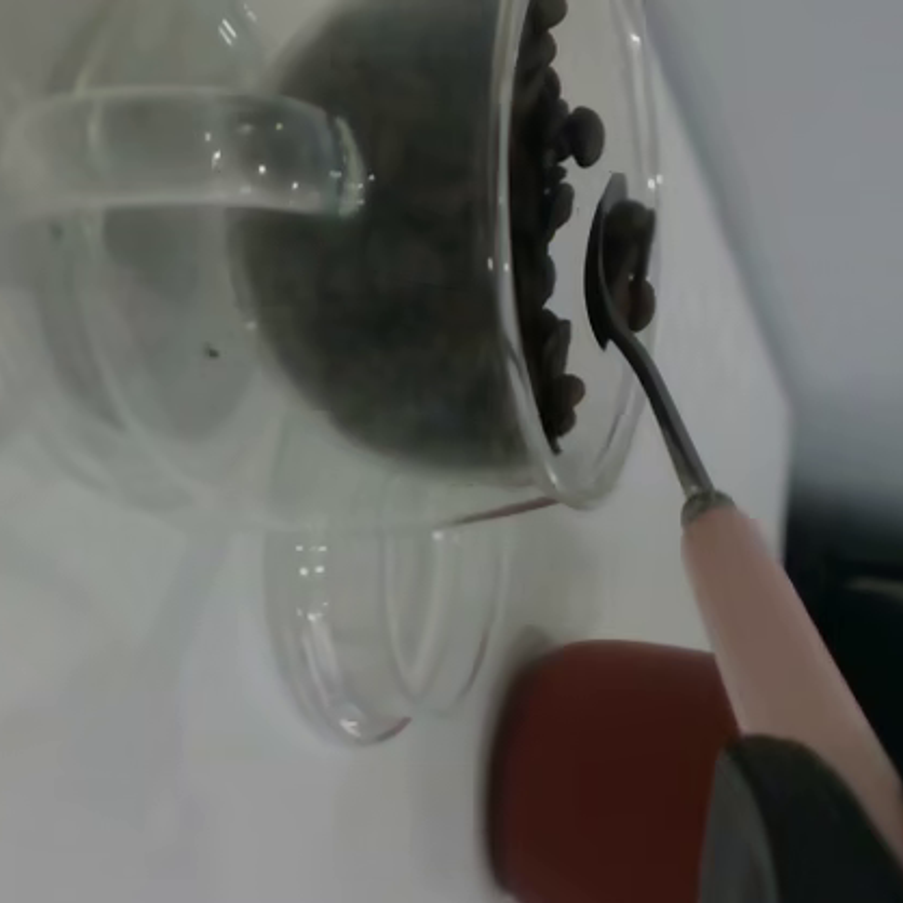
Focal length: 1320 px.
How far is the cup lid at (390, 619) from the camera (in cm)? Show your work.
True span ≈ 5.4 cm
Edge pixels: (385, 535), (399, 733)
Apparent span = sqrt((399 - 385)^2 + (733 - 535)^2) = 198 px
Distance = focal length * true span / apparent span = 1320 * 5.4 / 198 = 36.0 cm
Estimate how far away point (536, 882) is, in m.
0.390
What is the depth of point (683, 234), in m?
0.640
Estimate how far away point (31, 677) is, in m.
0.218
